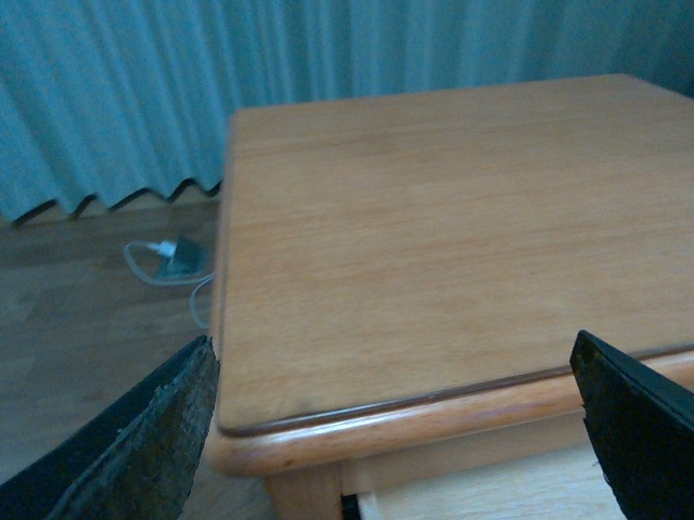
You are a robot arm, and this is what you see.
pixel (x=522, y=189) camera range (centimetres):
34.0
direct distance pixel (x=522, y=189)–the teal curtain at (x=130, y=98) (centimetres):
118.2
lens-to-teal curtain at (x=130, y=98) distance (centimetres):
117.7
excess range of pixel (x=54, y=152) relative to pixel (x=647, y=237) (centimetres):
93.9
viewer distance to pixel (x=177, y=260) (centimetres):
113.4
d(pixel (x=177, y=260), pixel (x=86, y=104)) (centimetres):
50.0
est. distance pixel (x=647, y=237) to pixel (x=54, y=152) (centimetres):
142.8
